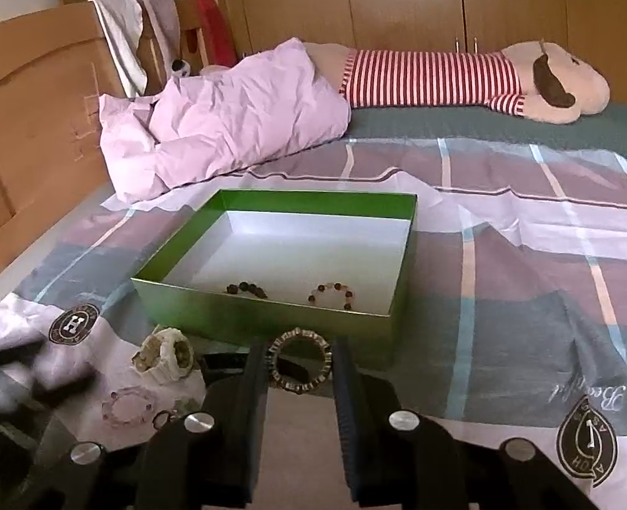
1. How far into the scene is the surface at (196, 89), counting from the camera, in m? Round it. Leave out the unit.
0.77
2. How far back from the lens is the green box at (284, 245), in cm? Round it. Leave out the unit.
52
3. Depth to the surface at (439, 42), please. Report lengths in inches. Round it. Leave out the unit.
43
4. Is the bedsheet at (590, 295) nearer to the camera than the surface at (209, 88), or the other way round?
bedsheet at (590, 295)
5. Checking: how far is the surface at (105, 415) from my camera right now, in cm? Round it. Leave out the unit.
32
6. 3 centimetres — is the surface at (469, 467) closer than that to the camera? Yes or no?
no
